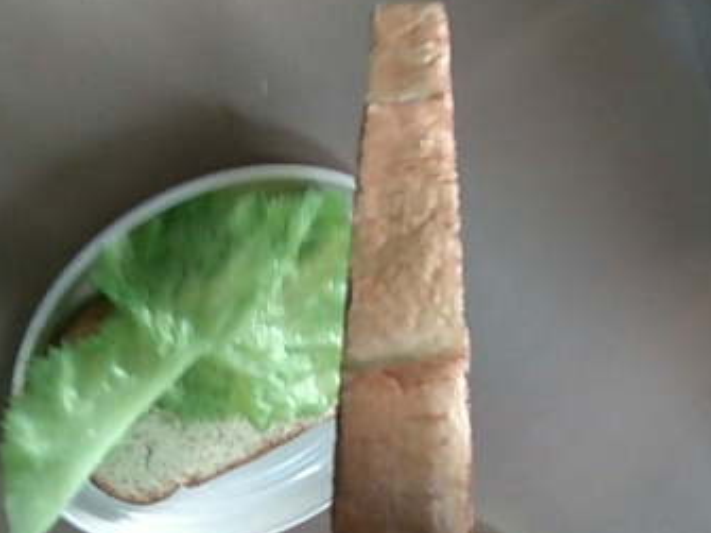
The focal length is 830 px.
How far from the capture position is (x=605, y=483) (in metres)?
0.620

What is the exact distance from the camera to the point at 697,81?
1.534 ft

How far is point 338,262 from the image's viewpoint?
0.358 metres

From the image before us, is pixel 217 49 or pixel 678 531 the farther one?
pixel 678 531

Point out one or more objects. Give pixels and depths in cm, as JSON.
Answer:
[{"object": "slice", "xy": [406, 389], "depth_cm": 11.4}]

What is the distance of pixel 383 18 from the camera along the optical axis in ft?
0.592

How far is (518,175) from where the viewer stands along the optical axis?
0.437 metres

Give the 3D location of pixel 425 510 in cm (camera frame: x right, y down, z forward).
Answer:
(0.9, 3.3, 11.0)

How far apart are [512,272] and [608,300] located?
0.092 metres

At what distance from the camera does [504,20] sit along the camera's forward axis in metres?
0.389

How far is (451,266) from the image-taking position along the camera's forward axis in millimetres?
126

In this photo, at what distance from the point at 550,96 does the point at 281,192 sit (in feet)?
0.546

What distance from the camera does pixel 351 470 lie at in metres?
0.113

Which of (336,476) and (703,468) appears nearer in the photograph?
(336,476)

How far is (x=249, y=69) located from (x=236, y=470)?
0.198 metres

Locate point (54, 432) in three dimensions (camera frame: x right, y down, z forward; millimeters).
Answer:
(-109, 61, 316)

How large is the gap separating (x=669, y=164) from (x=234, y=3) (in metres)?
0.292

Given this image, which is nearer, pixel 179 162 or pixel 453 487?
pixel 453 487
